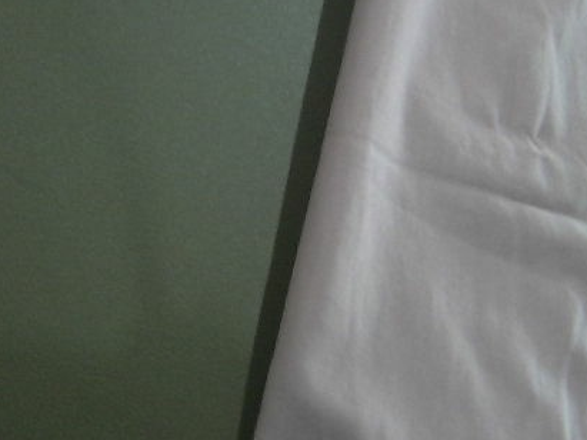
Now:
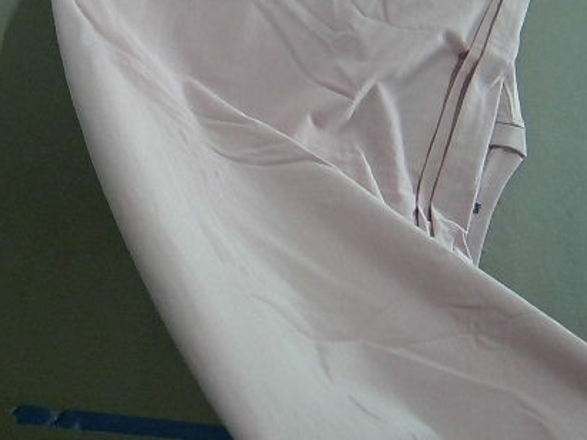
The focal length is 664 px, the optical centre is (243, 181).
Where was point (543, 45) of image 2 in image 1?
out of view
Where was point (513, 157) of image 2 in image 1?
out of view
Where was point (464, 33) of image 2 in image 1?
out of view
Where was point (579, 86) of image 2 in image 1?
out of view
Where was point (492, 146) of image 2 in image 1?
out of view
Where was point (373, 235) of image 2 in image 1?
out of view
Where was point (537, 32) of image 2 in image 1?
out of view
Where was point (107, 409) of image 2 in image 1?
out of view
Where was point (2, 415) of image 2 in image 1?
out of view
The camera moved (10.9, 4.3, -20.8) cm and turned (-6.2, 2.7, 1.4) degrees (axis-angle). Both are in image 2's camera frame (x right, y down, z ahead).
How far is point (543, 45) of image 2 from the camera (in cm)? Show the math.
Same point in image 1: out of view, so can't triangulate
Estimated depth ≈ 50.8 cm
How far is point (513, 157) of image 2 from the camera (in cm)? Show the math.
Same point in image 1: out of view, so can't triangulate
Estimated depth ≈ 49.0 cm
